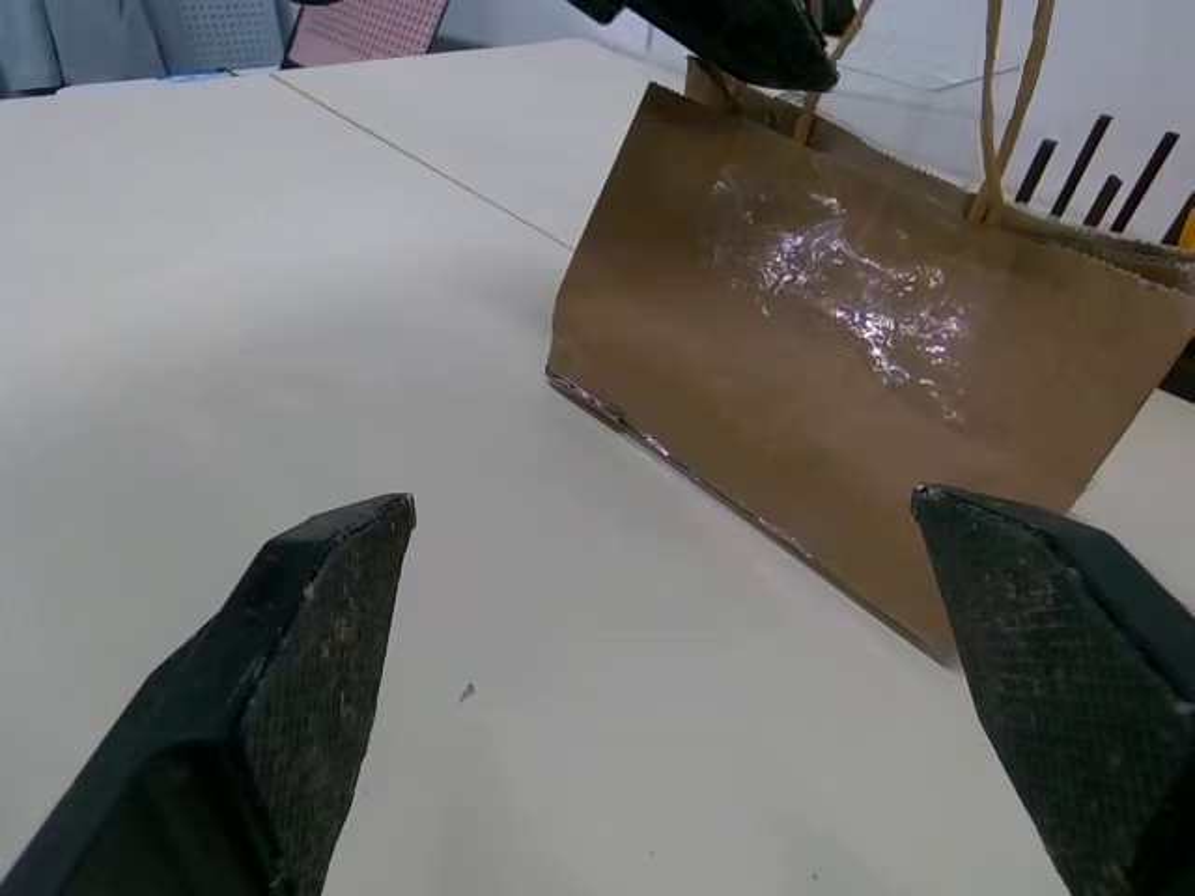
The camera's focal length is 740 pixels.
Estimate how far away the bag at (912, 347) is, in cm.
24.7
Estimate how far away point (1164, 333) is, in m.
0.190
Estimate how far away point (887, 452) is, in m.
0.235
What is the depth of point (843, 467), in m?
0.243
